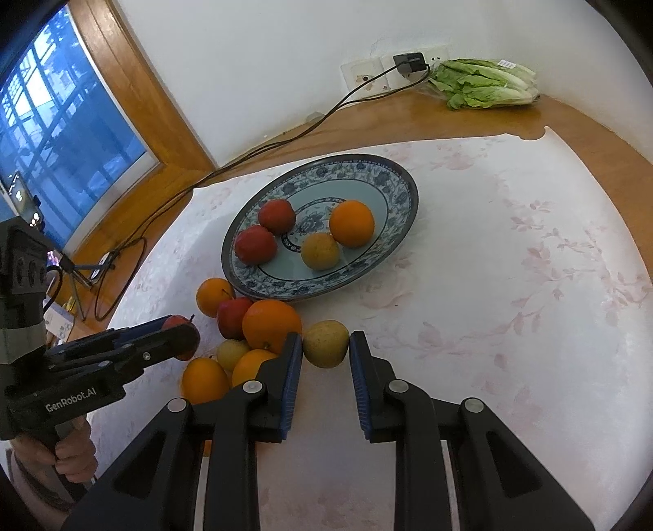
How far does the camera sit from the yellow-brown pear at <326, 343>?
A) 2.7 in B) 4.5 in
B)
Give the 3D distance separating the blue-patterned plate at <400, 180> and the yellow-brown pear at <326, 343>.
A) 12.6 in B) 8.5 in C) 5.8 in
C)
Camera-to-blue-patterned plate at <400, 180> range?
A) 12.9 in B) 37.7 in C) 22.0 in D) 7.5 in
D)
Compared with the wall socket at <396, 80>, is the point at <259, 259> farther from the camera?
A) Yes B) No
B)
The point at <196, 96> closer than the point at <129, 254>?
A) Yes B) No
A)
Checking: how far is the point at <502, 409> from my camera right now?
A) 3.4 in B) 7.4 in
A)
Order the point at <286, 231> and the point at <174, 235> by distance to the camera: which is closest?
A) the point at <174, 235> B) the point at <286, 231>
B)
